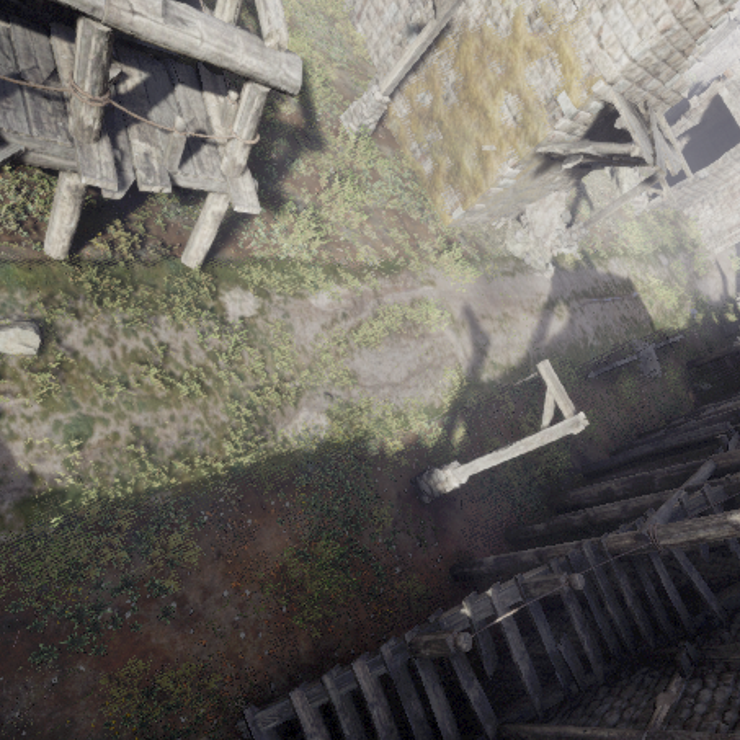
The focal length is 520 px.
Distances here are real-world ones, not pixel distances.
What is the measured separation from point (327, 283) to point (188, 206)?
3.68m

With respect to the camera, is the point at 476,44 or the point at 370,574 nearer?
the point at 370,574

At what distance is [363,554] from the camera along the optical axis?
11321 millimetres

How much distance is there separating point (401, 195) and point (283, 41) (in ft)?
31.0

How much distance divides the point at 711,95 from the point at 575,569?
2960 centimetres

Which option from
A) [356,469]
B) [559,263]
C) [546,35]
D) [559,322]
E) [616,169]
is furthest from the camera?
[616,169]

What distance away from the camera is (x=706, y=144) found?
32.2 metres

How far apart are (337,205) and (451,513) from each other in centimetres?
981

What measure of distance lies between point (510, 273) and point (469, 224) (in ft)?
7.77

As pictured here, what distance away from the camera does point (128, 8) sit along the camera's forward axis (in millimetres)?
7591

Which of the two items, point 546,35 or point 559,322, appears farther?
point 559,322

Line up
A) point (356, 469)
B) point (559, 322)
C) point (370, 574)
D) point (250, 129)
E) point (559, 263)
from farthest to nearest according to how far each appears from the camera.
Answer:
point (559, 263)
point (559, 322)
point (356, 469)
point (370, 574)
point (250, 129)

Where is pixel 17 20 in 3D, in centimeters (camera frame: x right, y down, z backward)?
(-542, -540, -921)

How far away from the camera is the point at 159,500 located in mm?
9597

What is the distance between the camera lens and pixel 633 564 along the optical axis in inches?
359

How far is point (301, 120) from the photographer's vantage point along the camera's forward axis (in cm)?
1743

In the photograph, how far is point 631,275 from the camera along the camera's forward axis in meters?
25.5

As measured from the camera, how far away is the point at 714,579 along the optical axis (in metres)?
10.6

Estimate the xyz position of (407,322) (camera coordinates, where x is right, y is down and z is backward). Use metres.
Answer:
(1.17, -1.33, -15.34)

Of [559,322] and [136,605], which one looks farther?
[559,322]

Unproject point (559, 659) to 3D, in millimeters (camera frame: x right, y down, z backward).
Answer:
(3482, 5310, -8920)

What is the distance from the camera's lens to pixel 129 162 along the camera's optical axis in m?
9.41

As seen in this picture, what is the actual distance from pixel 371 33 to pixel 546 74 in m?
8.44
